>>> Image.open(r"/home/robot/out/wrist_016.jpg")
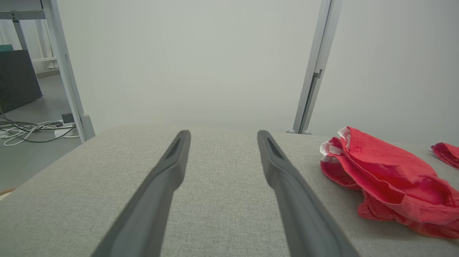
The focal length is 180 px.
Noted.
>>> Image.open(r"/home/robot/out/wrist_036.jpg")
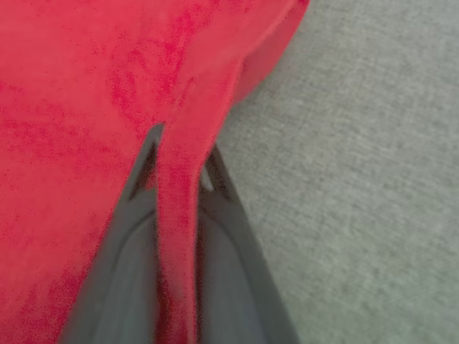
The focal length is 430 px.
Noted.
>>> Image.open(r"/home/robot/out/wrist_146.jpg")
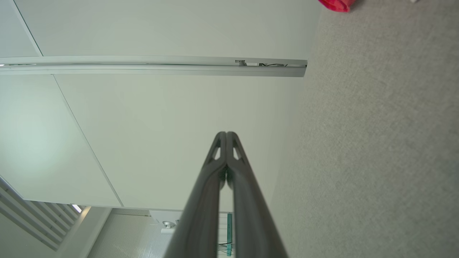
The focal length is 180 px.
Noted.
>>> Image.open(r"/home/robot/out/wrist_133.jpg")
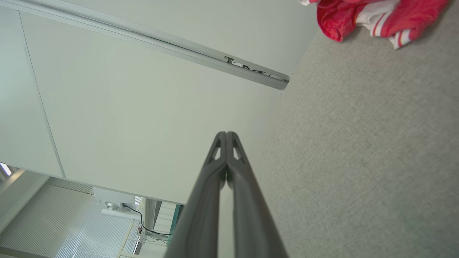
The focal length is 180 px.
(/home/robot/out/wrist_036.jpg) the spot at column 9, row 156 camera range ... 10.8 cm.
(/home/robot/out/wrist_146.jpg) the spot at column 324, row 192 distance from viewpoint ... 25.4 cm.
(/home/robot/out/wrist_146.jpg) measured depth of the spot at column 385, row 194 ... 15.6 cm.
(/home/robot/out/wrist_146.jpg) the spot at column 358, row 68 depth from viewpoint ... 19.4 cm.
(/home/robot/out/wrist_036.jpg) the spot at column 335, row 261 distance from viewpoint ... 11.0 cm.
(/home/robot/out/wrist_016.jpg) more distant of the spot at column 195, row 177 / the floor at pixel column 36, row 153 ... The floor at pixel column 36, row 153.
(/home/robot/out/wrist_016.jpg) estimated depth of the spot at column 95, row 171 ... 30.5 cm.
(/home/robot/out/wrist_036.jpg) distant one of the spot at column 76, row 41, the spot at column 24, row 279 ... The spot at column 76, row 41.
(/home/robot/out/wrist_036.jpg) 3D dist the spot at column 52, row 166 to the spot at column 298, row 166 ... 6.6 cm.
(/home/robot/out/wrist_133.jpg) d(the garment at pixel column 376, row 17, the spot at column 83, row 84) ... 94.0 cm.
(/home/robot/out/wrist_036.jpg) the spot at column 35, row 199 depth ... 10.4 cm.
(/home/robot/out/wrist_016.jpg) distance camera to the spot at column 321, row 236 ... 5.1 cm.
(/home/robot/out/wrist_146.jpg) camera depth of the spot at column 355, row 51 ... 20.0 cm.
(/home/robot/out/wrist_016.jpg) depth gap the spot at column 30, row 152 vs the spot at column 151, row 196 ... 95.8 cm.
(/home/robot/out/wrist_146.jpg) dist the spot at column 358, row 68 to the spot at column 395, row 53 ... 4.5 cm.
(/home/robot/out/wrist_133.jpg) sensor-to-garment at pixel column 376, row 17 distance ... 17.8 cm.
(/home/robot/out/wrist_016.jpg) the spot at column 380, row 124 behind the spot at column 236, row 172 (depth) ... 42.8 cm.
